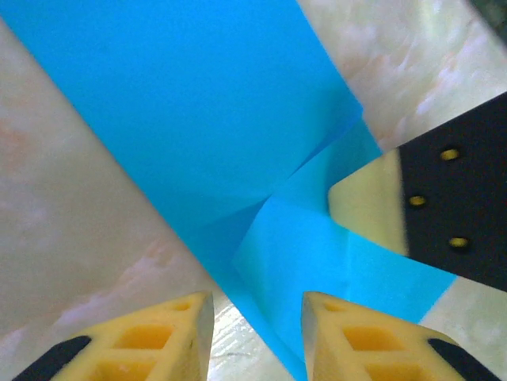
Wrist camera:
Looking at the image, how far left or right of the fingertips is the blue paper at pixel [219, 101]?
1.5 cm left
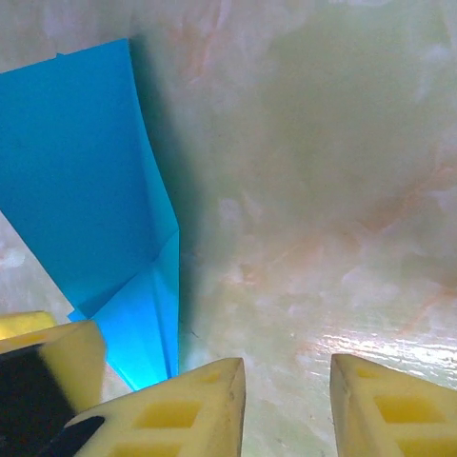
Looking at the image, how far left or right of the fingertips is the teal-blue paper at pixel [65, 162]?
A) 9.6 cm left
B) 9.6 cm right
A) 9.6 cm left
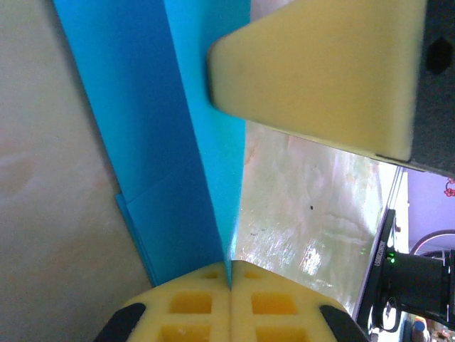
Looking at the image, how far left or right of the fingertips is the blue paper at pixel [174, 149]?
1.4 cm left
